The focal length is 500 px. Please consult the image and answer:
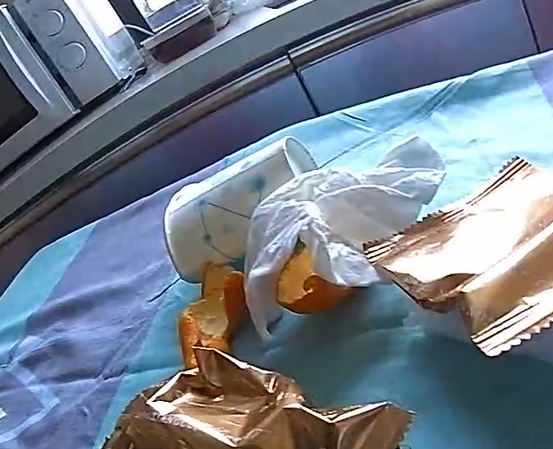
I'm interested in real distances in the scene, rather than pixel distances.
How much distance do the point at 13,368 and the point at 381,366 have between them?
0.294 m

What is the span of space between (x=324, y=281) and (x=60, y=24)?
774 millimetres

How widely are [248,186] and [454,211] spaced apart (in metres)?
0.105

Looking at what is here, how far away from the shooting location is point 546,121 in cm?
26.8

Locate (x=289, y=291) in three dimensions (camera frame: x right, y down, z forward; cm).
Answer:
(0.5, 2.7, 20.0)

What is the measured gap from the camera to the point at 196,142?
2.173 ft

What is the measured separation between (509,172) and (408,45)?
476 millimetres

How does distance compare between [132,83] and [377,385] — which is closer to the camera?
[377,385]

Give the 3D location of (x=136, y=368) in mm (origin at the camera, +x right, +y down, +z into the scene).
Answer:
(-76, 76, 254)

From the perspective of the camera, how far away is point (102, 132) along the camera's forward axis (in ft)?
2.101

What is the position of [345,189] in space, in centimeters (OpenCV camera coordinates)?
(2.9, -1.5, 21.0)

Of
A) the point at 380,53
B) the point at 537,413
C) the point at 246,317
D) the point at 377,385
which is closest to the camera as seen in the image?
the point at 537,413

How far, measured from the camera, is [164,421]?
153 millimetres

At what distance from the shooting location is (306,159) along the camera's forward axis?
0.279 m

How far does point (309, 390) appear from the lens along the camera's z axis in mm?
185

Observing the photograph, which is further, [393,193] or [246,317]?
[246,317]

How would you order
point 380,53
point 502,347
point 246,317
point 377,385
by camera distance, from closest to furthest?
point 502,347
point 377,385
point 246,317
point 380,53

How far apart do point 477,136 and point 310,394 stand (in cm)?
19.5

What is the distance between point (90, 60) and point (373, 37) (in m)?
0.470

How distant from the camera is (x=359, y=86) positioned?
0.643 metres

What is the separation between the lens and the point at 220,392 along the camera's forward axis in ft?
0.563

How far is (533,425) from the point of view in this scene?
0.415 feet
